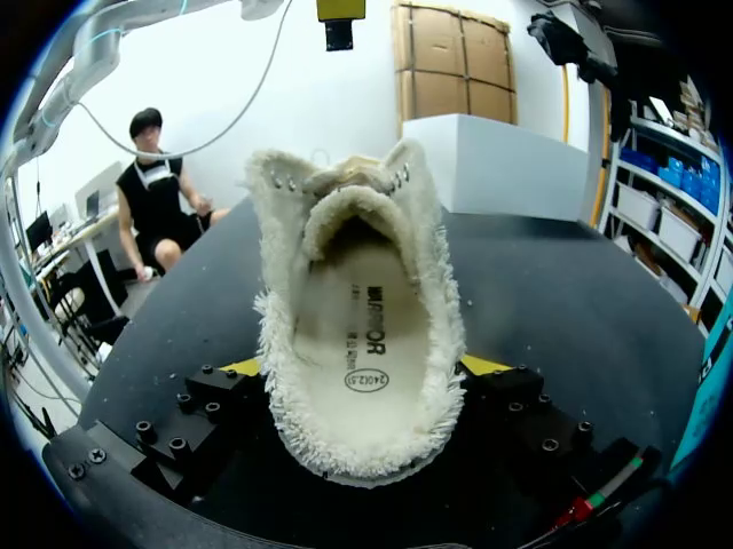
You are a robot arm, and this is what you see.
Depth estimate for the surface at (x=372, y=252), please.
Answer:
15.6 cm.
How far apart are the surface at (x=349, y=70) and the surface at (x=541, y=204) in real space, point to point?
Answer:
138.9 cm.
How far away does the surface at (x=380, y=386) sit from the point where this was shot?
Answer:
8.8 cm.
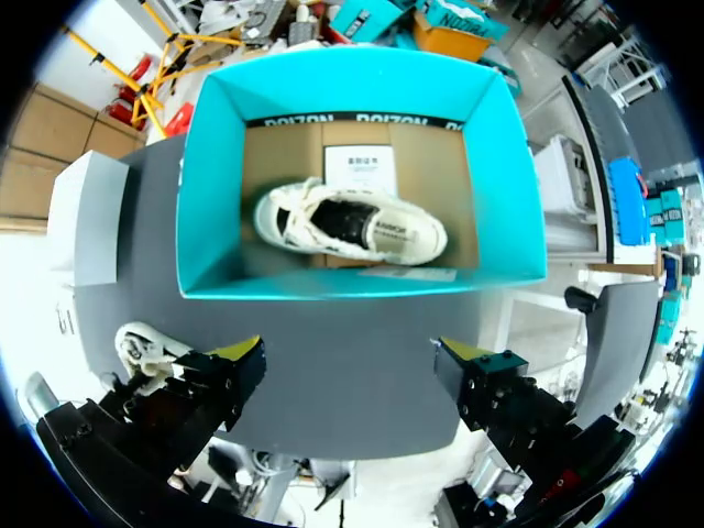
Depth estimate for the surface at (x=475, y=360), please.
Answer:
7.6 cm.
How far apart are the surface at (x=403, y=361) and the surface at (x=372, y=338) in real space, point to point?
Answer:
6.8 cm.
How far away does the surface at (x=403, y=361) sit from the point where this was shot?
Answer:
35.0 cm.
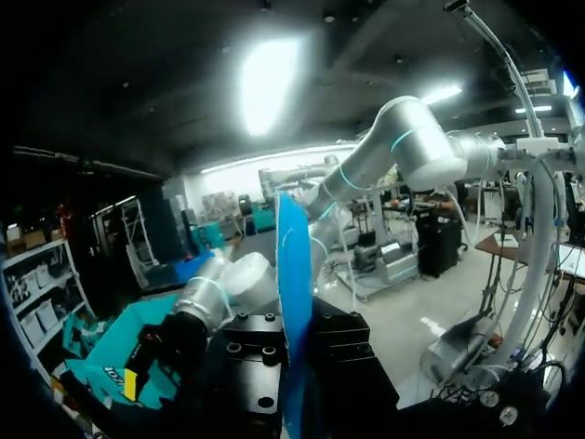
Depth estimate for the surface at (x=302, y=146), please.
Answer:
547.9 cm.
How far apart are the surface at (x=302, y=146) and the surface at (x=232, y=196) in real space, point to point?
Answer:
256.1 cm.
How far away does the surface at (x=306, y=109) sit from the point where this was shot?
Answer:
389.0 cm.
